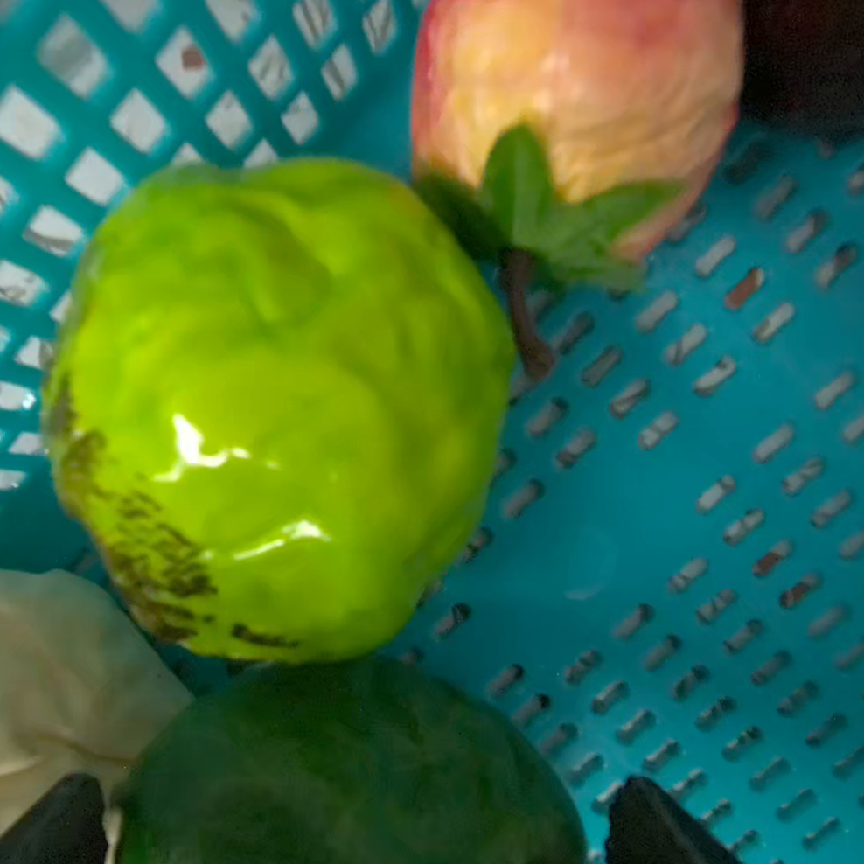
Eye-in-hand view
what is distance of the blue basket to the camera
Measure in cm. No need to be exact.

13

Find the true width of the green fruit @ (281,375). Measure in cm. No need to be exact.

6

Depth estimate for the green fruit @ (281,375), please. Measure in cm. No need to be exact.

7

